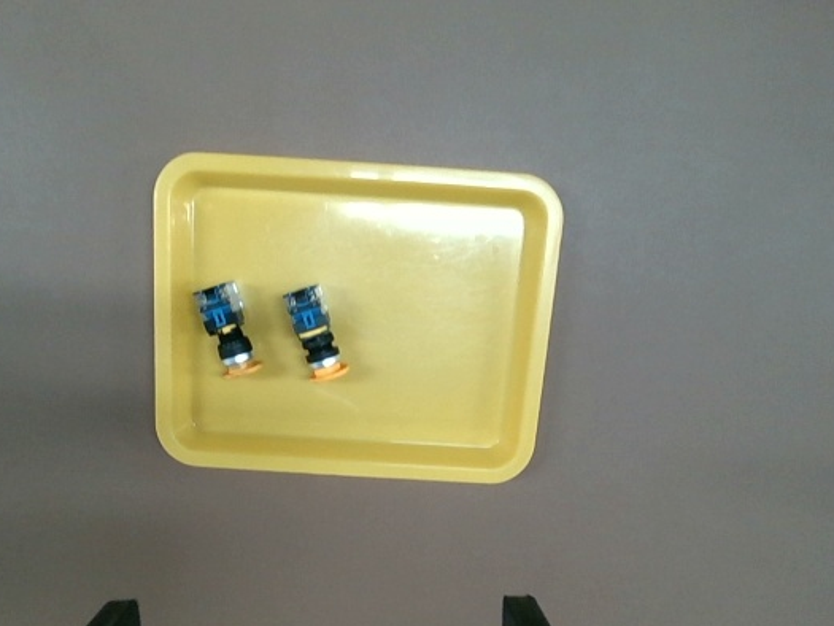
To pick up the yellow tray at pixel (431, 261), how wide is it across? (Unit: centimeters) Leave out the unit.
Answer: 32.8
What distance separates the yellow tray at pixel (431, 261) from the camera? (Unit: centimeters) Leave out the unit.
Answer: 53.0
